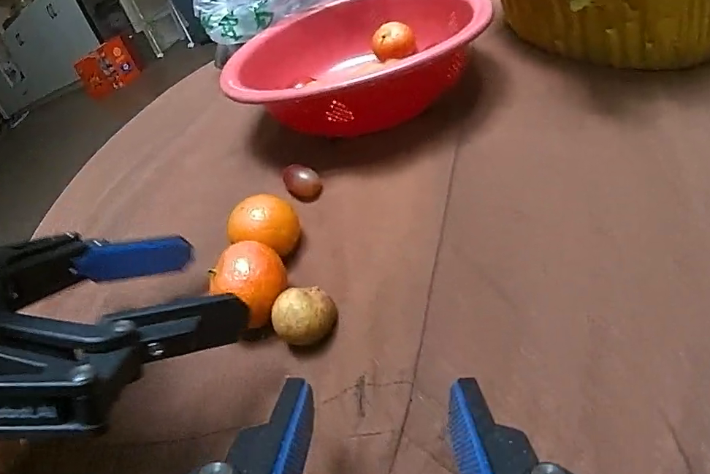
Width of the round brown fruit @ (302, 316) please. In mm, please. approx. 27 mm
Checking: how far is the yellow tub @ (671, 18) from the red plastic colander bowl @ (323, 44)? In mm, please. approx. 281 mm
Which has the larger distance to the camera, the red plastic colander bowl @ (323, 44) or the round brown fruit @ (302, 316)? the red plastic colander bowl
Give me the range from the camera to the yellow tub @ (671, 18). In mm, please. approx. 220 mm
